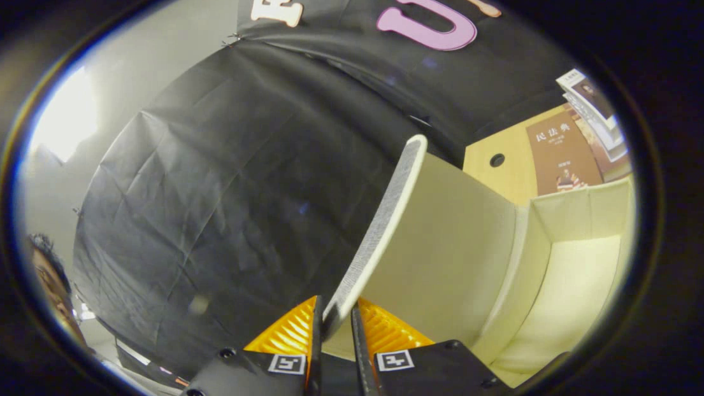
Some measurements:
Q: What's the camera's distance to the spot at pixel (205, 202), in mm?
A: 554 millimeters
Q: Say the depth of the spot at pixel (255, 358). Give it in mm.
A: 52 millimeters
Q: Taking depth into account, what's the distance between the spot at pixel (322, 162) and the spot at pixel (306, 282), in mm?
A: 460 millimeters
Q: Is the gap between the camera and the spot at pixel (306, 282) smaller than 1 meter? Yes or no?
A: Yes
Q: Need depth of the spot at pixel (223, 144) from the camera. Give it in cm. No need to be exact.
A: 60 centimeters
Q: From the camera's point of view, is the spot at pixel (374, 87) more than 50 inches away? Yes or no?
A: No
